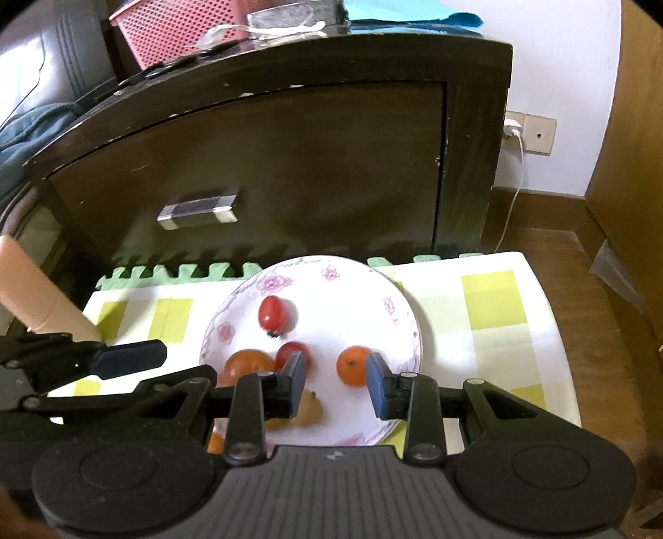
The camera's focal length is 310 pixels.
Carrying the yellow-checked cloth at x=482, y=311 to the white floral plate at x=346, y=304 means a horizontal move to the left in the frame.
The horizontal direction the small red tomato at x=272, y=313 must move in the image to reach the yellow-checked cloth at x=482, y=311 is right.
